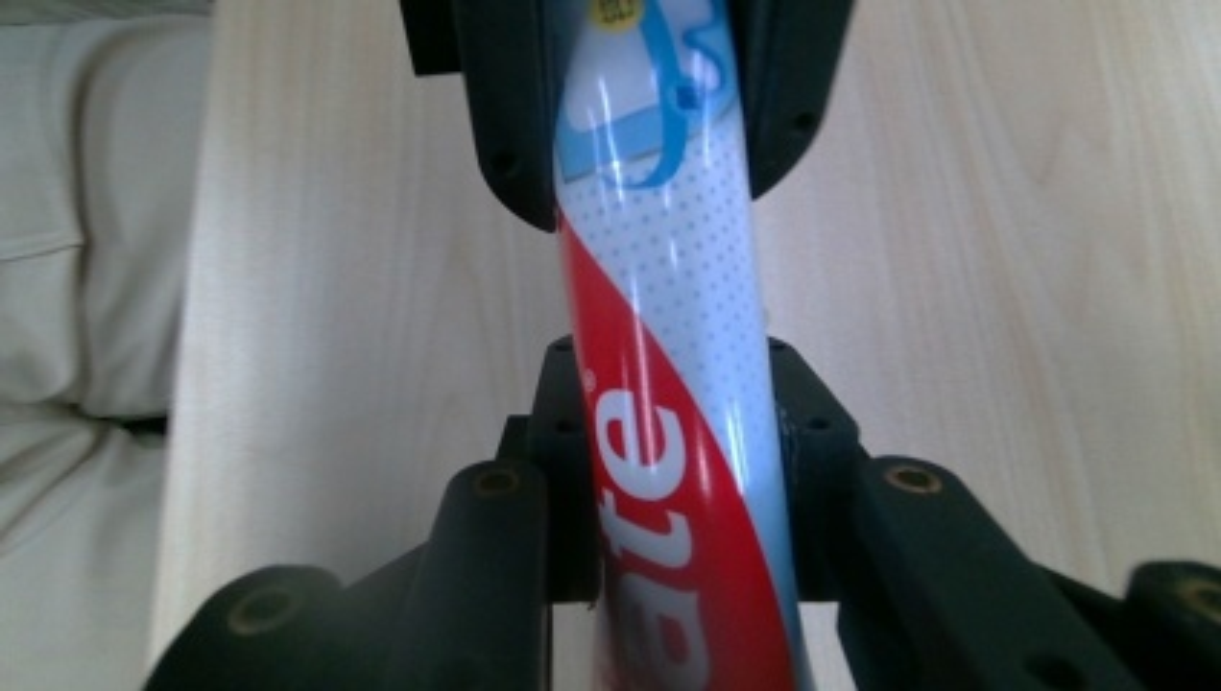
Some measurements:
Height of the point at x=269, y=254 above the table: 0.0 cm
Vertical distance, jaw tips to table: 4.9 cm
